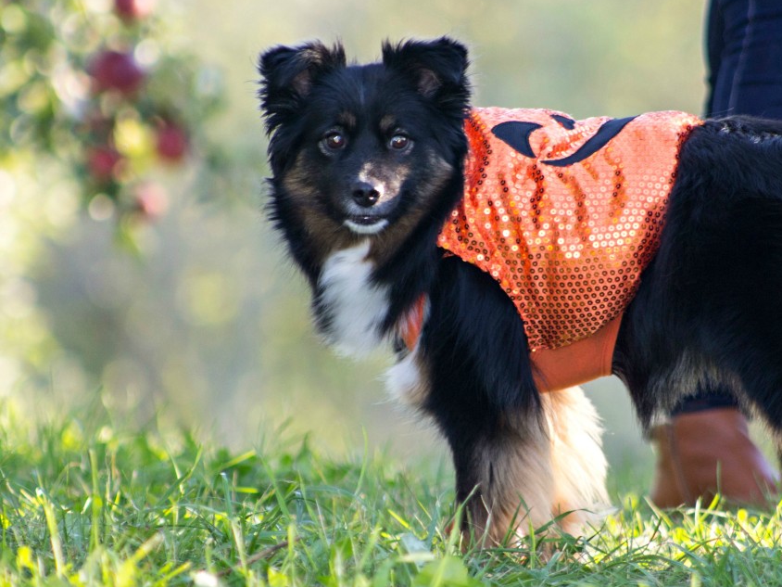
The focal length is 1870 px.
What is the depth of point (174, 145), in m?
8.55
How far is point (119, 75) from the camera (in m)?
7.95
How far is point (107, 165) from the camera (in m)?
8.23
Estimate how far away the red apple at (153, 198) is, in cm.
873.4
